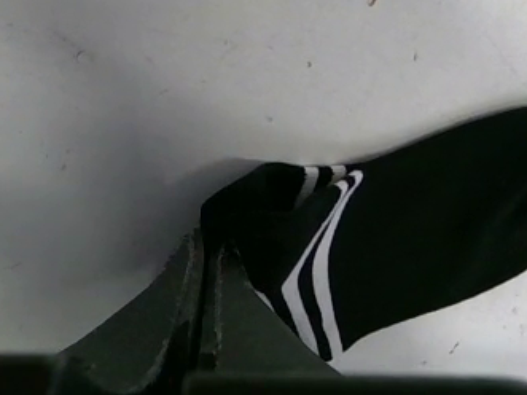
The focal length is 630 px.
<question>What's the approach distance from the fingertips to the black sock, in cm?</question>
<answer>2.6 centimetres.</answer>
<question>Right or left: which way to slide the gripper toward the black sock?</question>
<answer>Right.</answer>
